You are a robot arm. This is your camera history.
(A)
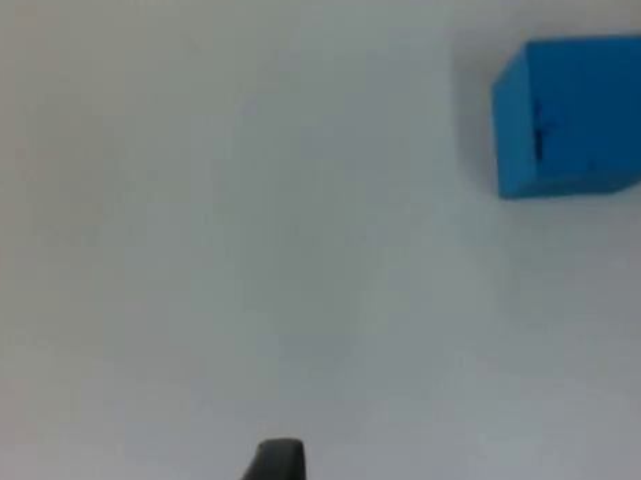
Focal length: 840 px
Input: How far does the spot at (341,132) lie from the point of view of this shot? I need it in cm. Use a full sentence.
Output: The spot at (341,132) is at a depth of 35.2 cm.
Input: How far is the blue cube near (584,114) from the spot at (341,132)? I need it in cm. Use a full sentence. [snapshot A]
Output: As the crow flies, the blue cube near (584,114) to the spot at (341,132) is 9.9 cm.
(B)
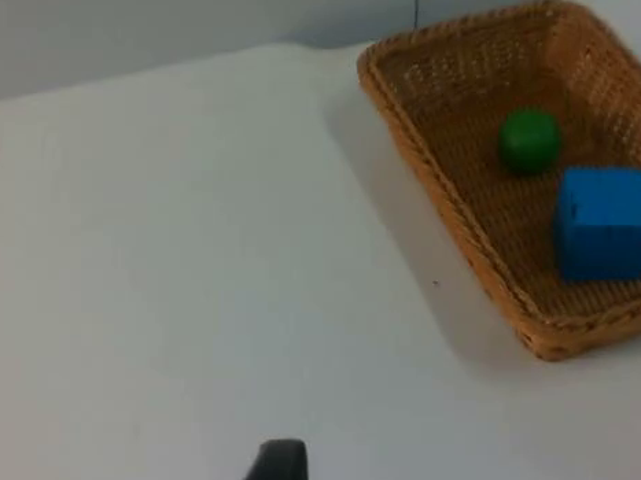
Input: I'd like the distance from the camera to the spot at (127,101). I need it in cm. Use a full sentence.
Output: In this image, the depth of the spot at (127,101) is roughly 71.2 cm.
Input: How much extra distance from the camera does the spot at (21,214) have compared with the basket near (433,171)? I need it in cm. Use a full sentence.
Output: The front-to-back separation from the basket near (433,171) back to the spot at (21,214) is 8.8 cm.
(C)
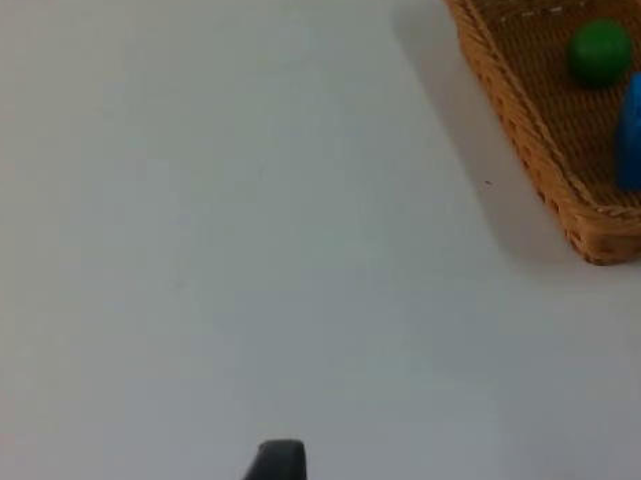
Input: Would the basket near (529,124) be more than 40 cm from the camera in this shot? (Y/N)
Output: Y
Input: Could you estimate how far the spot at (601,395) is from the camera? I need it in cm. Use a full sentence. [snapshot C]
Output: The distance from the camera to the spot at (601,395) is 45.0 cm.
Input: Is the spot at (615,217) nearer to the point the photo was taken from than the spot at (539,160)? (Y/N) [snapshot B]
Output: Y
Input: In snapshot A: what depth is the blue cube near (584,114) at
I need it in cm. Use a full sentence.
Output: In camera coordinates, the blue cube near (584,114) has a depth of 30.0 cm.
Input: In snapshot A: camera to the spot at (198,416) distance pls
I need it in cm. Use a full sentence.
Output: The spot at (198,416) sits 32.5 cm from the camera.
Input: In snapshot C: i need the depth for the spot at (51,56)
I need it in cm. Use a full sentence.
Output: In camera coordinates, the spot at (51,56) has a depth of 66.3 cm.
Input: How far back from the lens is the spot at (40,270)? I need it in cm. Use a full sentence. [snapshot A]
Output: Along the camera's viewing axis, the spot at (40,270) is 33.6 cm out.
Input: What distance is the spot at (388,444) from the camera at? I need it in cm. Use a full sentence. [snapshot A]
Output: The estimated depth of the spot at (388,444) from the camera is 32.5 cm.
